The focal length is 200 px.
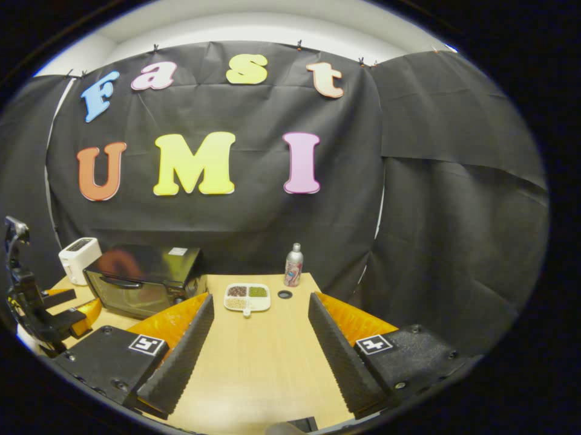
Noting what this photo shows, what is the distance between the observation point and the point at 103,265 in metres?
0.349

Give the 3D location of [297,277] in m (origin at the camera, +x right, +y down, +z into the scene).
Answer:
(0.033, 0.263, 0.719)

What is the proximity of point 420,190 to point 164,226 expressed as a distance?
1137 mm

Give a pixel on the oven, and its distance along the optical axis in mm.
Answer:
(142, 280), 348 mm

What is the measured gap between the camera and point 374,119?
85.6 cm

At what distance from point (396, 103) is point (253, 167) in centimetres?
86.1

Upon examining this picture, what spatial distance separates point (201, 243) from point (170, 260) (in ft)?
1.032

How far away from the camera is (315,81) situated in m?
0.746

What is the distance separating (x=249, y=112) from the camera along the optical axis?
71.8 centimetres

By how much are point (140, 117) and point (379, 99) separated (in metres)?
1.252

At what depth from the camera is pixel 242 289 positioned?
0.645m

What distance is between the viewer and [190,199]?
734 millimetres

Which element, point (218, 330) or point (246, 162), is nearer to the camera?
point (218, 330)

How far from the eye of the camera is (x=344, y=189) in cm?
90.0

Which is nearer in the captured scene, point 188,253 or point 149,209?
point 188,253

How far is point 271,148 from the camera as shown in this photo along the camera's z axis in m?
0.778

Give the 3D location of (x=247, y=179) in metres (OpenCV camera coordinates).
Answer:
(-0.175, -0.183, 0.780)

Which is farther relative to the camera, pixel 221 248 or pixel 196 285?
pixel 221 248

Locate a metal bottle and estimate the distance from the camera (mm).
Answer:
[293, 264], 702 mm

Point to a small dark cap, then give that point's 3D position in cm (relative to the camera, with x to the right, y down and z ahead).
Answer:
(285,294), at (-1.0, 32.1, 66.1)
